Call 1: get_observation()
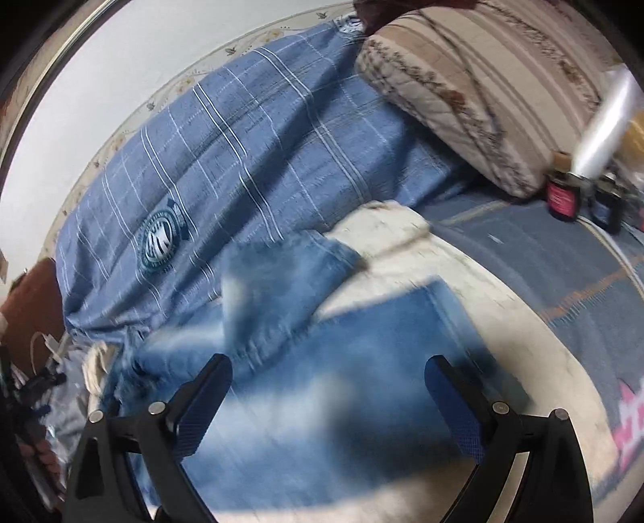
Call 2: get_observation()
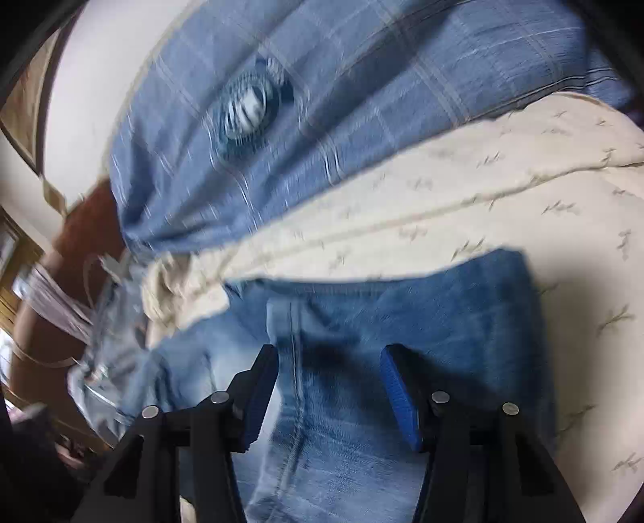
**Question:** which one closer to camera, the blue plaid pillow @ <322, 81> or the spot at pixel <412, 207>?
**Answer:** The spot at pixel <412, 207>.

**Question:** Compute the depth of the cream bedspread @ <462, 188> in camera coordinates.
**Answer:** 15.9 cm.

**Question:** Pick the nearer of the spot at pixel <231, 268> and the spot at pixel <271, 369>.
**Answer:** The spot at pixel <271, 369>.

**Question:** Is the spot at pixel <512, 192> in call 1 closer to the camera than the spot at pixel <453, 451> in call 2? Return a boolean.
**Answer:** False

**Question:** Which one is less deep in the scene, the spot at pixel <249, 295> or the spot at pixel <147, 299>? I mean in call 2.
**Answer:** The spot at pixel <249, 295>.

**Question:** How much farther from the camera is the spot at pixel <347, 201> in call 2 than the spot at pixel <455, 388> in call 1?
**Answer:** 16.4 cm.

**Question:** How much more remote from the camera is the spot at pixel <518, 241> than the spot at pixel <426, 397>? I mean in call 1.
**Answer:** 5.7 cm.

